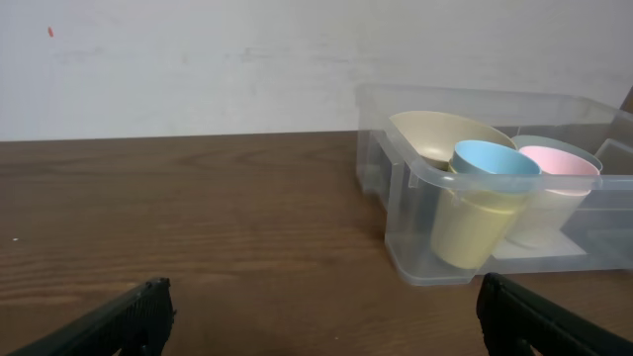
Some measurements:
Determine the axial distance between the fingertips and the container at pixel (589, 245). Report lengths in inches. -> 7.7 in along the approach axis.
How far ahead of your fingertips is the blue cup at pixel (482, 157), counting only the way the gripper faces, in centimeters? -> Around 22.0 cm to go.
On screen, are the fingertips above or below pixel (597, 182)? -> In the photo, the fingertips are below pixel (597, 182).
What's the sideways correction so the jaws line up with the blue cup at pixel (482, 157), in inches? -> Roughly 6.3 in right for the blue cup at pixel (482, 157).
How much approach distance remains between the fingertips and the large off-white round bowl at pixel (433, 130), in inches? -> Around 15.2 in to go.
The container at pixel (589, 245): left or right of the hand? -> Should be right.
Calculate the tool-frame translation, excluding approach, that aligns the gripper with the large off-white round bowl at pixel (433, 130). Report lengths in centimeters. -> The alignment correction needed for the large off-white round bowl at pixel (433, 130) in gripper coordinates is 17.0 cm right and 7.2 cm down.
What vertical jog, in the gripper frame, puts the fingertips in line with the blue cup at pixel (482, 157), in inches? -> The up/down move of the end effector in its own frame that lines it up with the blue cup at pixel (482, 157) is 1.9 in down.
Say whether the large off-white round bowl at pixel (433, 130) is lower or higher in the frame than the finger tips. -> In the frame, the large off-white round bowl at pixel (433, 130) appears higher than the finger tips.
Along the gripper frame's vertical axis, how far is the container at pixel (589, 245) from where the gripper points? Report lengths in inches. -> In the end effector's frame, the vertical correction needed to align with the container at pixel (589, 245) is 5.4 in down.
